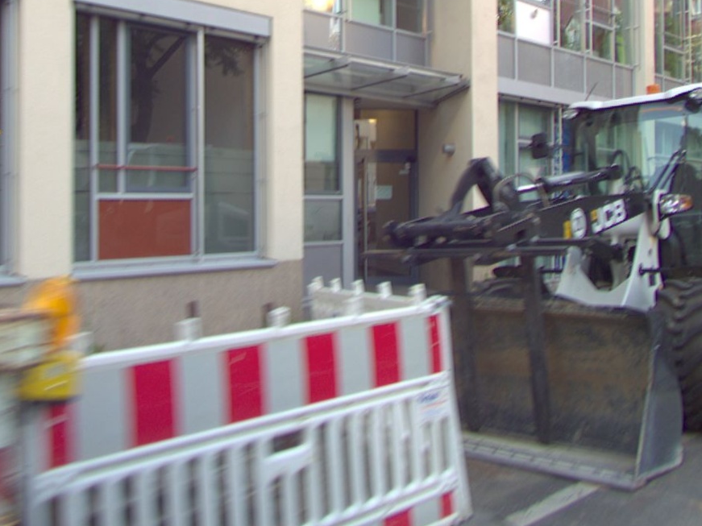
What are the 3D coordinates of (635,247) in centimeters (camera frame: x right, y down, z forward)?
(225, -14, 709)

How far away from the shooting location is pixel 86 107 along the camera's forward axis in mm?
7349

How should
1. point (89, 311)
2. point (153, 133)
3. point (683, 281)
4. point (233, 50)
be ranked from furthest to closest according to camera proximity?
point (153, 133) > point (233, 50) > point (89, 311) > point (683, 281)

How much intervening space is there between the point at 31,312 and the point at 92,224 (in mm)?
1059

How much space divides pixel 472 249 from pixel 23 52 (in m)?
4.17

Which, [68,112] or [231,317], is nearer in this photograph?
[68,112]

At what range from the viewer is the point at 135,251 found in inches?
305

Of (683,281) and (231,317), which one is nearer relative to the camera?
(683,281)

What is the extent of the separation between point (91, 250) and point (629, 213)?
4593mm

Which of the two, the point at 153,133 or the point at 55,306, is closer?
the point at 55,306

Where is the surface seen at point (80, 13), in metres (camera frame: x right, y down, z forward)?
(-2.52, -2.25, 7.08)

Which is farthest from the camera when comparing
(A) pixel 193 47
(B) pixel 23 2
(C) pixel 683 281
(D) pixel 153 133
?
(D) pixel 153 133

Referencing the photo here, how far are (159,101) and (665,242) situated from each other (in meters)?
6.31

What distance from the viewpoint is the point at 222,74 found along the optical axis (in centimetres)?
964

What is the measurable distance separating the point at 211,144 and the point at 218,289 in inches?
88.7

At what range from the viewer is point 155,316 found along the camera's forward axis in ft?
25.3

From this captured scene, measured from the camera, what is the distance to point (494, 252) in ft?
15.9

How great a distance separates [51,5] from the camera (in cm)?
666

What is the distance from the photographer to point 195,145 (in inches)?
394

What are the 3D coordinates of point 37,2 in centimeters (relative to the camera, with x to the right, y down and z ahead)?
(-274, -221, 655)

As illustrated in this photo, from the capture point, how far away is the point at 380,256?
538cm

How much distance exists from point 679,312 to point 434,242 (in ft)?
5.56

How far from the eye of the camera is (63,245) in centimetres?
690
